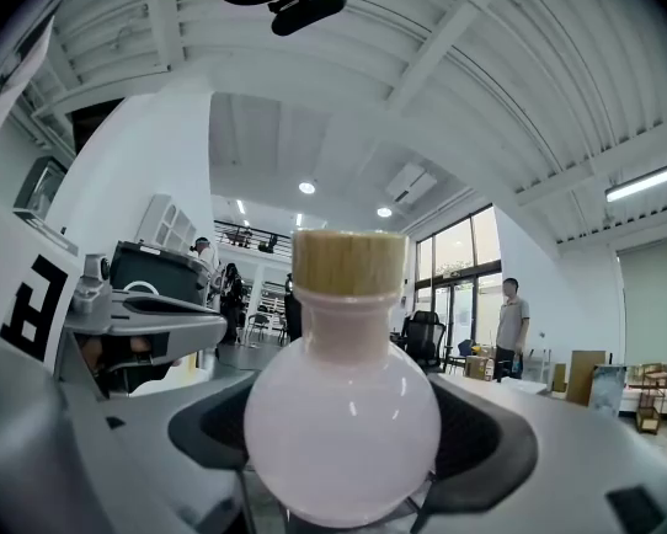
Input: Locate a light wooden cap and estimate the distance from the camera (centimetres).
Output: (347, 262), 6 centimetres
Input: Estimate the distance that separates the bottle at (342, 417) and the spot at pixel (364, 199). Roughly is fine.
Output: About 736 centimetres.
